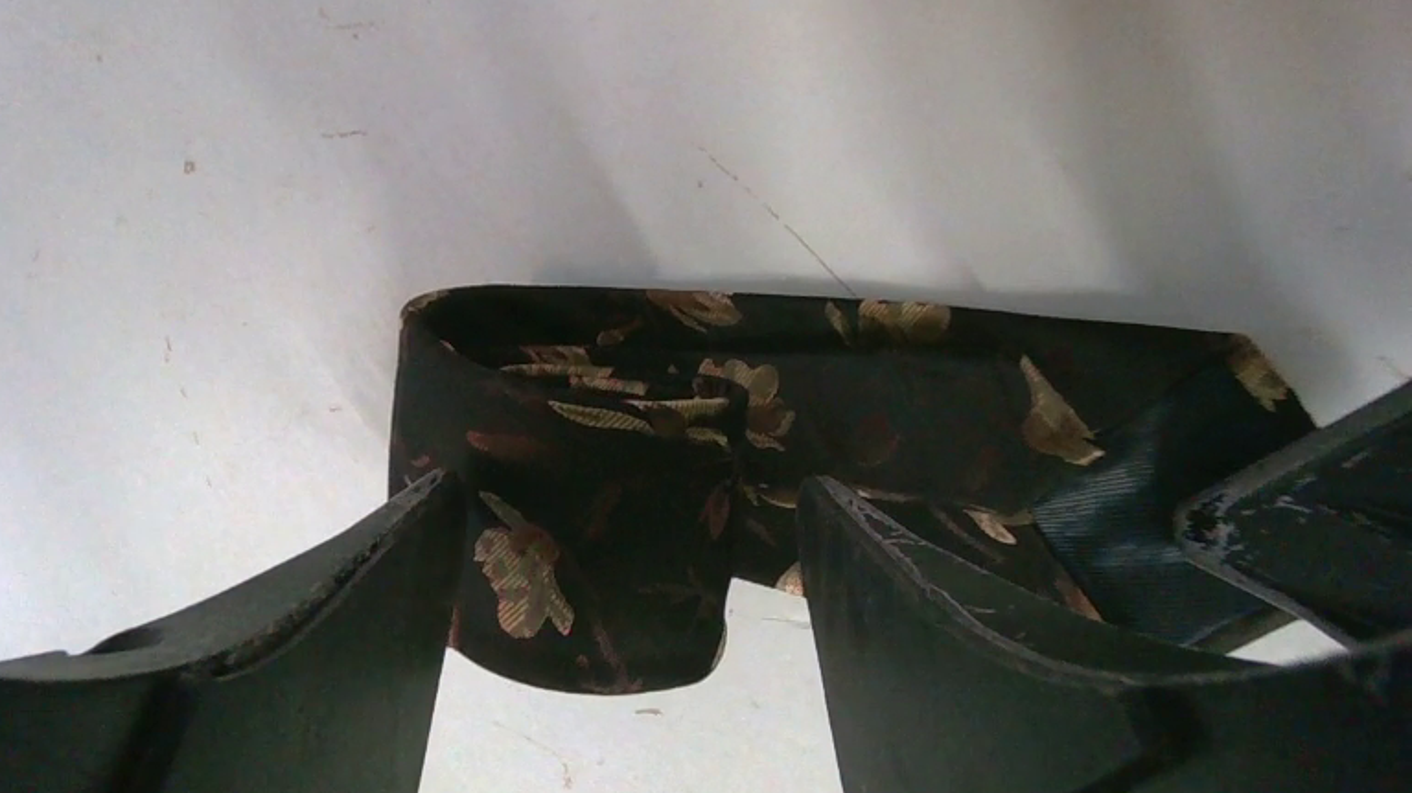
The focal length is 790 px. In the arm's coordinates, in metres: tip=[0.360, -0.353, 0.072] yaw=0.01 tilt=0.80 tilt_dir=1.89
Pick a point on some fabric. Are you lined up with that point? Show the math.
Fabric: at (634, 413)
Going straight down, the gripper lands at: (624, 489)
Gap right in the picture ≈ 0.004 m
Gap up in the picture ≈ 0.015 m
Picture right, in the arm's axes = (cos(yaw), sin(yaw)) = (cos(0.01), sin(0.01)) = (1.000, 0.010)
Picture up, in the arm's axes = (-sin(yaw), cos(yaw)) = (-0.010, 1.000)
Move = gap right × picture right + gap up × picture up = 0.004 × (1.000, 0.010) + 0.015 × (-0.010, 1.000) = (0.004, 0.015) m
Target = tip + move = (0.360, -0.353) + (0.004, 0.015) = (0.364, -0.338) m
Distance to move = √(0.004² + 0.015²) = 0.016 m
Lined up (within 0.02 m)? 0.016 < 0.02, so yes
